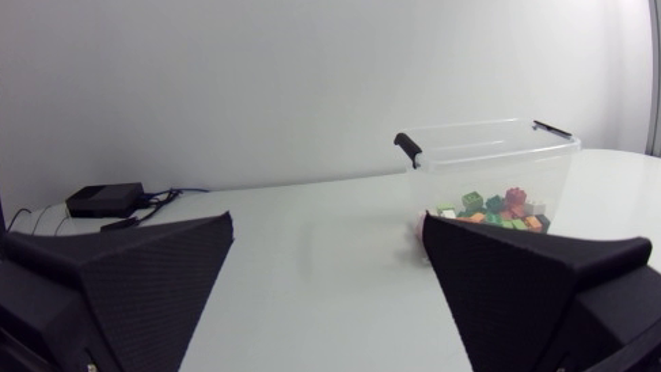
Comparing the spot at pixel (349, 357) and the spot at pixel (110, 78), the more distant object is the spot at pixel (110, 78).
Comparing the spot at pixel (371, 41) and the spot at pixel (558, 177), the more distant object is the spot at pixel (371, 41).
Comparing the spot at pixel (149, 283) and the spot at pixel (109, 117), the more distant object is the spot at pixel (109, 117).
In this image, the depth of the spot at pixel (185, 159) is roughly 779 millimetres.
